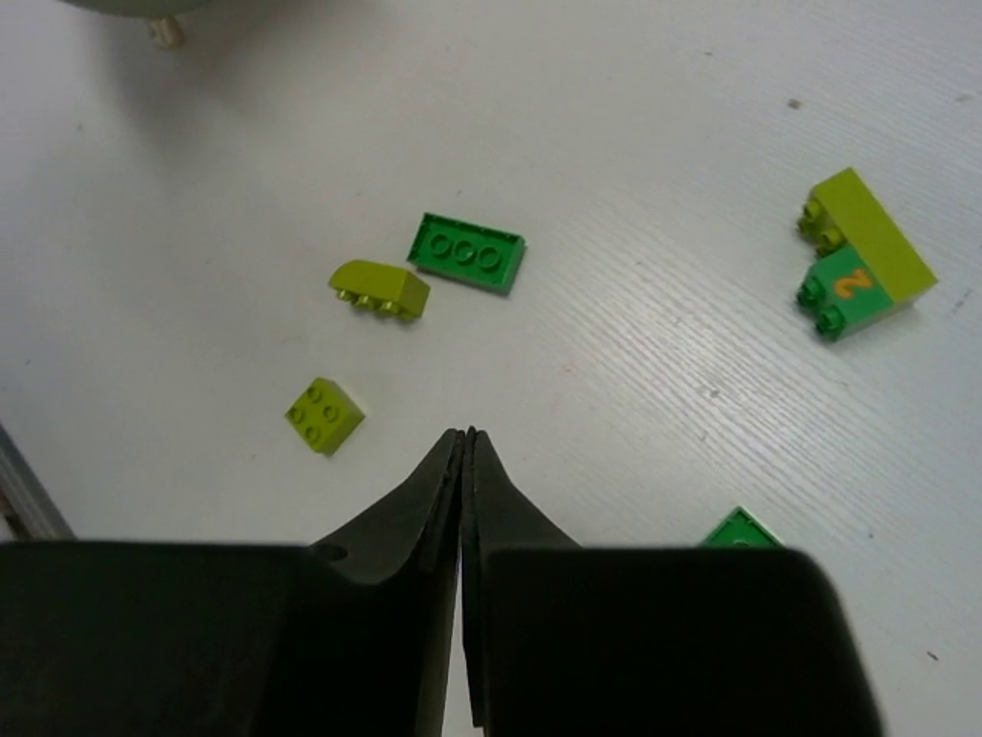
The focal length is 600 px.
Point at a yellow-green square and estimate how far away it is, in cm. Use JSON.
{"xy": [324, 416], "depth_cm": 33.9}
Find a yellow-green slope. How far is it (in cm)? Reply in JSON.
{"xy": [379, 286], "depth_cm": 33.3}
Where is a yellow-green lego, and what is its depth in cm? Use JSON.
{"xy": [870, 231], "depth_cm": 25.8}
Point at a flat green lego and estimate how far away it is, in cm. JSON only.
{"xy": [468, 251], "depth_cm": 34.7}
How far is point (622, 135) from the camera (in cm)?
33.7
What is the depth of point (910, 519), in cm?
26.1
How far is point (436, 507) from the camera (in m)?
0.096
